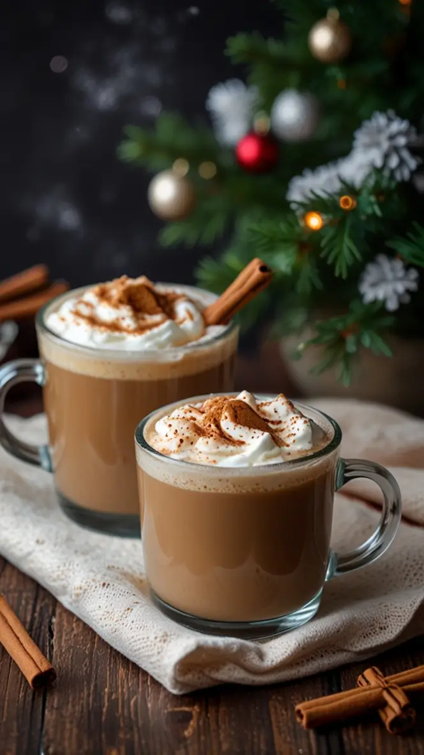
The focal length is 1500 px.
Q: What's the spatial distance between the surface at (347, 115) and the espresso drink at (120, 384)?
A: 268 mm
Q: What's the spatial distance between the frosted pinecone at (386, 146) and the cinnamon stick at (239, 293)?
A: 134 mm
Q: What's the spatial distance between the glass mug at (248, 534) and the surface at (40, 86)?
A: 476 mm
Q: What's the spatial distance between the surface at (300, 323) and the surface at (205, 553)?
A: 276 mm
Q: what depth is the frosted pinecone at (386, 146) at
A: 828 mm
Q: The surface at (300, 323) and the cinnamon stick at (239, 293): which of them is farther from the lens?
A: the surface at (300, 323)
